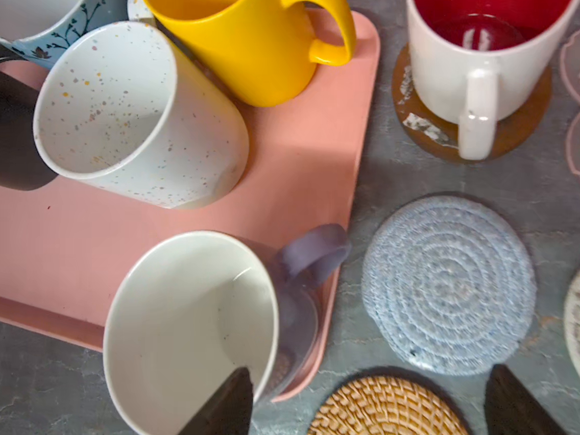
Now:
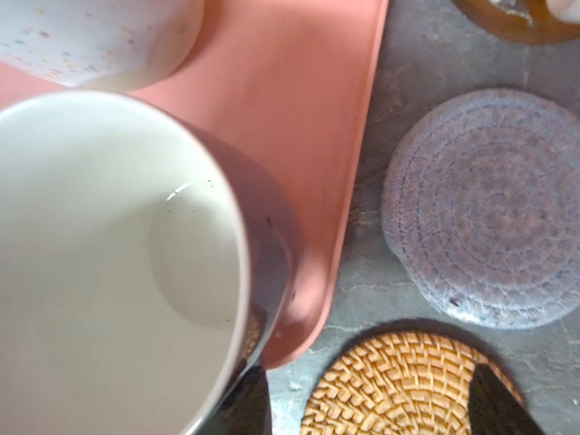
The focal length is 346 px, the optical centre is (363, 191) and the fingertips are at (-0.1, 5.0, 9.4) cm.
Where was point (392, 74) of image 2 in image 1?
[370, 187]
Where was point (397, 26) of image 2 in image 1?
[373, 155]
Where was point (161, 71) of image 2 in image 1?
[220, 194]
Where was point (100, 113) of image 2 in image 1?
[201, 240]
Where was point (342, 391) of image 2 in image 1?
[332, 422]
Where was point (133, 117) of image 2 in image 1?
[217, 240]
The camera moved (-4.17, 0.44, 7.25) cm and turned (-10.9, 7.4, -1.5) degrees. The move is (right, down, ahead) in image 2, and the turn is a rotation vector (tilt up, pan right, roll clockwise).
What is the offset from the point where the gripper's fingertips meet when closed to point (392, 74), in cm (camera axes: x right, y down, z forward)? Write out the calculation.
Match in image 1: (370, 187)
Lens distortion: small
Corrected for the turn = (370, 187) rotated by (10.9, -7.4, 1.5) degrees = (326, 120)
Disparity in x = 326 - 392 = -66 px
Pixels from centre = 326 - 363 = -37 px
Depth = (focal length * move right - pixels from centre * move ahead) / disparity = (346 * (-4.17) - (-37) * 7.25) / (-66) = (-1442.82 - (-268.25)) / (-66) = -1174.57 / (-66) = 17.8 cm
Right of the camera: about 1.5 cm
Down from the camera: about -5.6 cm
Offset = (right, down, depth) - fingertips = (1.5, -5.6, 17.8) - (-0.1, 5.0, 9.4) = (1.6, -10.6, 8.4) cm
Would closing now pinch that exact spot? no
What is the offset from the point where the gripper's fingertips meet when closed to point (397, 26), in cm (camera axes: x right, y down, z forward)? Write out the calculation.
Match in image 1: (373, 155)
Lens distortion: small
Corrected for the turn = (373, 155) rotated by (10.9, -7.4, 1.5) degrees = (329, 86)
Disparity in x = 329 - 397 = -68 px
Pixels from centre = 329 - 363 = -34 px
Depth = (focal length * move right - pixels from centre * move ahead) / disparity = (346 * (-4.17) - (-34) * 7.25) / (-68) = (-1442.82 - (-246.5)) / (-68) = -1196.32 / (-68) = 17.6 cm
Right of the camera: about 1.7 cm
Down from the camera: about -7.9 cm
Offset = (right, down, depth) - fingertips = (1.7, -7.9, 17.6) - (-0.1, 5.0, 9.4) = (1.8, -12.9, 8.2) cm
Would closing now pinch that exact spot? no
